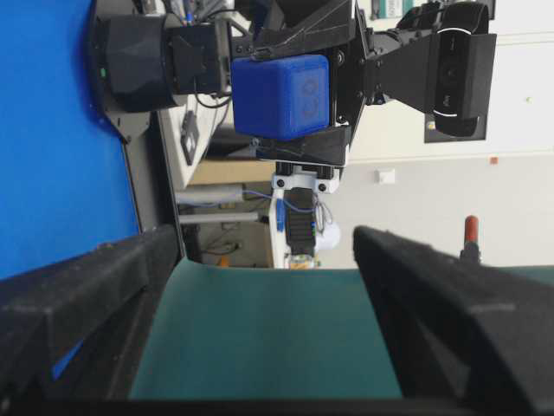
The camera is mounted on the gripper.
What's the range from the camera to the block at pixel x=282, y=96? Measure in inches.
It's roughly 11.1in from the lens.
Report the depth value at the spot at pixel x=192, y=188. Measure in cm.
Roughly 331.2cm.
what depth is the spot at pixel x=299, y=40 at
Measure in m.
The depth is 0.302m.
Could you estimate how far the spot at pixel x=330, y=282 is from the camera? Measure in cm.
It's roughly 97.8cm from the lens.
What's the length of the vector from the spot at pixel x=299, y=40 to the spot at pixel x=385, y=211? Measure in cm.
Close to 313.3cm.
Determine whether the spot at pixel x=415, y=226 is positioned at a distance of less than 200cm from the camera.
No.
